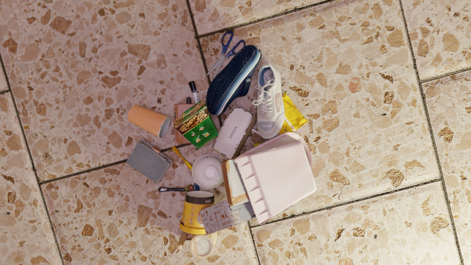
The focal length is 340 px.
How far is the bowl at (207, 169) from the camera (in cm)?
111.0
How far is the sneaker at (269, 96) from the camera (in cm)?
105.4
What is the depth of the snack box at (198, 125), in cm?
104.8
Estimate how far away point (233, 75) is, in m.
1.039
